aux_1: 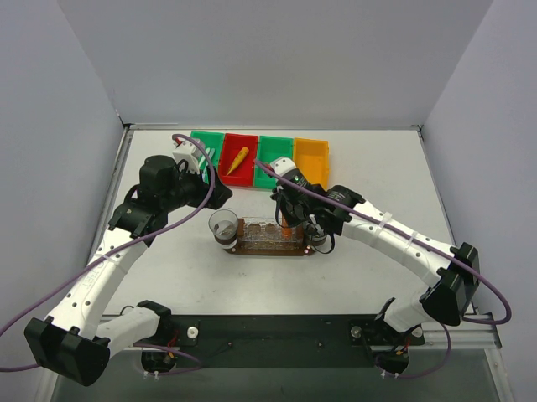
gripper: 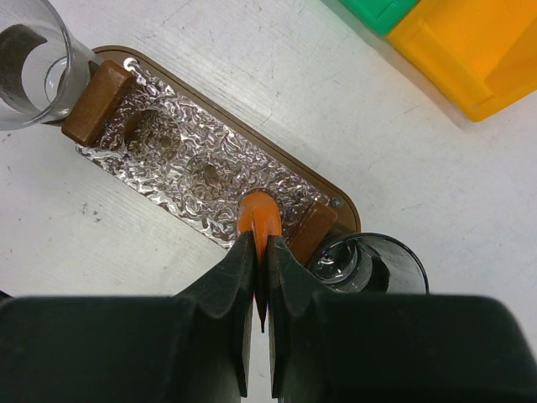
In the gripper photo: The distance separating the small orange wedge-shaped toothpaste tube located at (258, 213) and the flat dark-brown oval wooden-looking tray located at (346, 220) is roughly seventeen centimetres.
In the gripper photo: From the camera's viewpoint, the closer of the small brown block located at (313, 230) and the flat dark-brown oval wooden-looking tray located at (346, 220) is the small brown block.
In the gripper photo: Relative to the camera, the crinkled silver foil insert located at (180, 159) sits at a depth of twenty-three centimetres.
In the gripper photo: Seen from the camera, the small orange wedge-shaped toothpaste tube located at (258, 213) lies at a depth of sixteen centimetres.
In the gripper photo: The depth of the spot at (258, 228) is fourteen centimetres.
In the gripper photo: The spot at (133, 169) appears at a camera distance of twenty-three centimetres.
